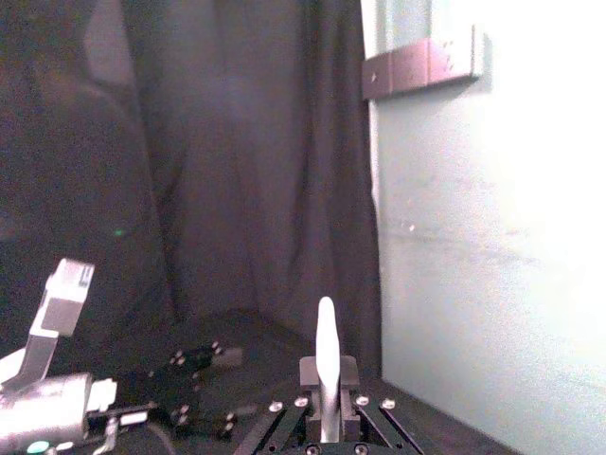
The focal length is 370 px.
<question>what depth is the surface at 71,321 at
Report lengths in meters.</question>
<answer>0.270 m.</answer>
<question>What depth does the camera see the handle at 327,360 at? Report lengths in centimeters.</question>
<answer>14.3 cm.</answer>
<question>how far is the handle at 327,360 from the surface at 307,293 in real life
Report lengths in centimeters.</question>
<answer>74.7 cm.</answer>
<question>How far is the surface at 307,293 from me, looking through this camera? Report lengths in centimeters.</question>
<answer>88.2 cm.</answer>
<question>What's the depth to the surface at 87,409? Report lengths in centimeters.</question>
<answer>32.5 cm.</answer>
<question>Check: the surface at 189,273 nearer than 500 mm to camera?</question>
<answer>No.</answer>
